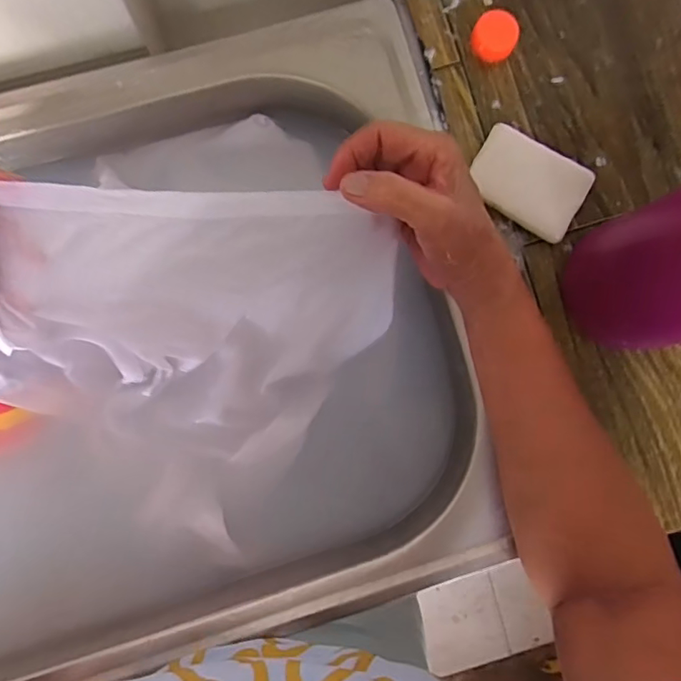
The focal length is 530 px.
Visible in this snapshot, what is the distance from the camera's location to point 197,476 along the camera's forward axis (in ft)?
1.293

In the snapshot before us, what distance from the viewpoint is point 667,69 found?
0.386 m

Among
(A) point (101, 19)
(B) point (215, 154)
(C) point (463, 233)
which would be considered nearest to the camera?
(C) point (463, 233)

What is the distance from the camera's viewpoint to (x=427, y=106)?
37.5 cm

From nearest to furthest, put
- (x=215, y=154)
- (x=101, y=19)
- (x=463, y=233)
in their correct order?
(x=463, y=233), (x=101, y=19), (x=215, y=154)

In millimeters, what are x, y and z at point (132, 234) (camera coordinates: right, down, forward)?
(-113, -57, 289)

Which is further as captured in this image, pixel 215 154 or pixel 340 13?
pixel 215 154

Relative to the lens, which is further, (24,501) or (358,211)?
(24,501)

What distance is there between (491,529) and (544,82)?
0.322m

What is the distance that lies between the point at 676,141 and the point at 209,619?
0.462 metres

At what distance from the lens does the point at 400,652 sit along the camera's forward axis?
1.801 feet

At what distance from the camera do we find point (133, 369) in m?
0.368

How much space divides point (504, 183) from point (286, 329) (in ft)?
0.609

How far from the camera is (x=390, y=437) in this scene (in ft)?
1.323

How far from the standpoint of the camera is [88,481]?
396mm

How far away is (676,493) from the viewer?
0.368 m

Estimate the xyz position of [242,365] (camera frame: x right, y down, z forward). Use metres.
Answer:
(-0.073, 0.019, 0.399)

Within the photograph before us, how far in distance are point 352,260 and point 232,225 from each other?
0.084 metres

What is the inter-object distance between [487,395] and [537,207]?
135 millimetres

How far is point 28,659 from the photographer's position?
360 millimetres

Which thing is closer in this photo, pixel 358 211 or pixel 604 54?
pixel 358 211

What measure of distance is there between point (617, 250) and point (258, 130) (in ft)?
0.889

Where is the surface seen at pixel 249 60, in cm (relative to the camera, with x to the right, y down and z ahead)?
(-6.5, -19.9, 37.8)
